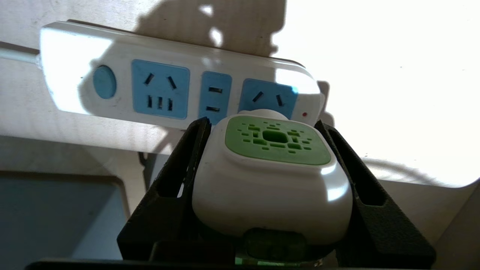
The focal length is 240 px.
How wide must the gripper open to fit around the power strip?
About 47 mm, judging by the image.
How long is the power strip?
I'd guess 155 mm.
